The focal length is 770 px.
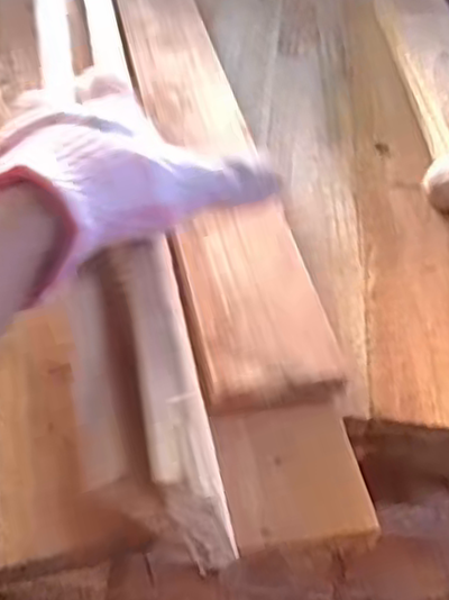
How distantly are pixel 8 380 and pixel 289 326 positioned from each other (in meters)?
0.131

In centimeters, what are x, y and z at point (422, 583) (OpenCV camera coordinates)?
(11.0, 15.7, 44.7)

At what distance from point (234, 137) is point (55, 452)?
231 mm

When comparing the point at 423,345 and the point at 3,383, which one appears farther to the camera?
the point at 423,345

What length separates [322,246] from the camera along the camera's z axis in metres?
0.455

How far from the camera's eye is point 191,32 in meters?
0.565

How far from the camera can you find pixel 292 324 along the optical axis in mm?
370

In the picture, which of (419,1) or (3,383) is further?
(419,1)

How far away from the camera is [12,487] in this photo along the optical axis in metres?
0.317

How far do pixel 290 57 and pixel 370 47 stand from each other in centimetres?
7.3

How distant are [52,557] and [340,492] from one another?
11.9cm

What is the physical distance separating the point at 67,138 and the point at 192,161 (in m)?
0.067

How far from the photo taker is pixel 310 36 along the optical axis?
2.070 feet

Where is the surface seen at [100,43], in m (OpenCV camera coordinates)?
(-0.078, -0.162, 0.475)

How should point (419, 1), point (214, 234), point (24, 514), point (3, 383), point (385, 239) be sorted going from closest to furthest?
point (24, 514), point (3, 383), point (214, 234), point (385, 239), point (419, 1)

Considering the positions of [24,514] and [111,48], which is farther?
[111,48]

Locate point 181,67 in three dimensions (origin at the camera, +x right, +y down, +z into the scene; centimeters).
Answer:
(-3.0, -16.0, 52.3)

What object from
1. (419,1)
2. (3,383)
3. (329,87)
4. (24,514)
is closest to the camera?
(24,514)

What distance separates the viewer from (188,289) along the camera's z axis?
1.248ft

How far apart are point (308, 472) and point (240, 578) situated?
0.127 m

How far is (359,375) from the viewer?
0.390 m

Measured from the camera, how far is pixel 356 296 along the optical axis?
1.412ft

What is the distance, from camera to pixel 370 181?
19.88 inches
